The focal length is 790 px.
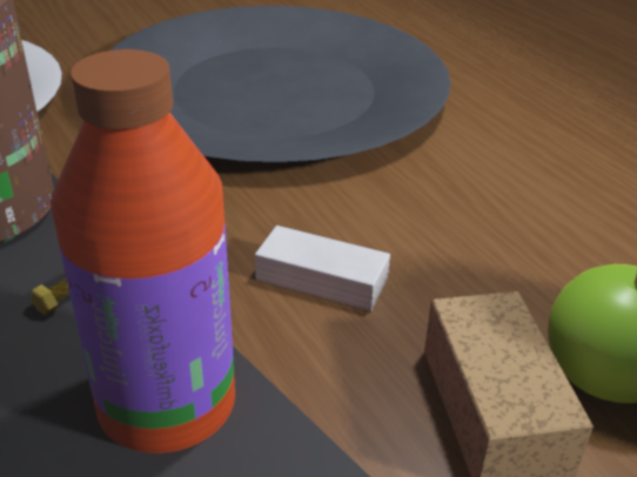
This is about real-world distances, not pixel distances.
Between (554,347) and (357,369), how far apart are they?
0.284 feet

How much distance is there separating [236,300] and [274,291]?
0.064 ft

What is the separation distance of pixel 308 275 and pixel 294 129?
0.529 feet

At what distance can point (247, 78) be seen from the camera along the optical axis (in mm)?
585

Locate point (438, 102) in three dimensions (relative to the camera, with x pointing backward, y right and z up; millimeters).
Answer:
(-530, 81, 91)

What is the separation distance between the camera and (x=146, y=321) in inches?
10.86

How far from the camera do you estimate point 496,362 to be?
0.32 meters

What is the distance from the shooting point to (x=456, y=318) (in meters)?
0.34

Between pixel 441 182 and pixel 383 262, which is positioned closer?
pixel 383 262

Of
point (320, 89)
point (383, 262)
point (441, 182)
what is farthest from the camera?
point (320, 89)

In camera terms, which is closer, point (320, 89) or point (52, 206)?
point (52, 206)

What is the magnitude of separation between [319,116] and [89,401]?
269mm

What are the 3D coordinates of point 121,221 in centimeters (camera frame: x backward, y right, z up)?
(-25.4, -6.3, 0.5)

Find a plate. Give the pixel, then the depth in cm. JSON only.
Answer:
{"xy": [294, 81], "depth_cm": 58.2}

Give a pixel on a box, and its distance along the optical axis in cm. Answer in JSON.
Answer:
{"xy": [504, 392], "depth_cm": 30.4}

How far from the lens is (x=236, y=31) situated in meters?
0.64

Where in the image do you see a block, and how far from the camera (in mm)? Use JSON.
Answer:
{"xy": [322, 267], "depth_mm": 388}

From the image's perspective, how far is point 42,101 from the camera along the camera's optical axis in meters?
0.52

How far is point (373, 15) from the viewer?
699 millimetres

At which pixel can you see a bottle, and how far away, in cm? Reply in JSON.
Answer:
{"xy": [145, 259], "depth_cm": 26.0}

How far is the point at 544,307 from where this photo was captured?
0.39m
